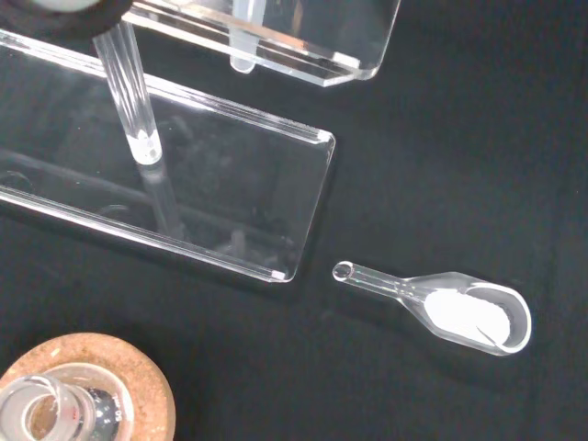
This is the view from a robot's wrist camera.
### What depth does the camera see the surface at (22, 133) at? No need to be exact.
0.31 meters

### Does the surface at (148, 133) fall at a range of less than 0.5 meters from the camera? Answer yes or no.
yes

